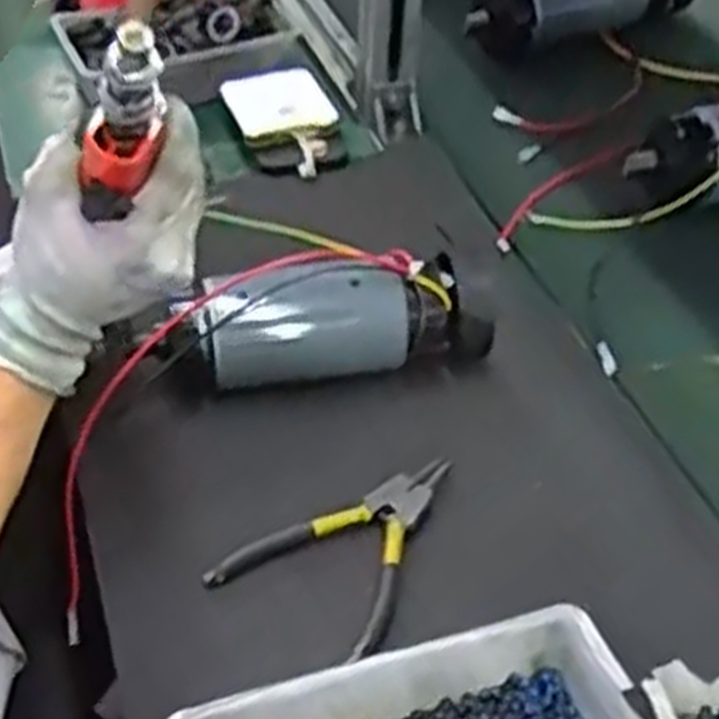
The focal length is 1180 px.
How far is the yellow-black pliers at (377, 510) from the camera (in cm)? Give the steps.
Edge pixels: (203, 584), (450, 470)
Physical size across the view ≈ 15.5 cm
Apparent size = √((450 − 203)² + (584 − 470)²) = 272 px
Depth = focal length × physical size / apparent size = 1180 × 15.5 / 272 = 67.2 cm
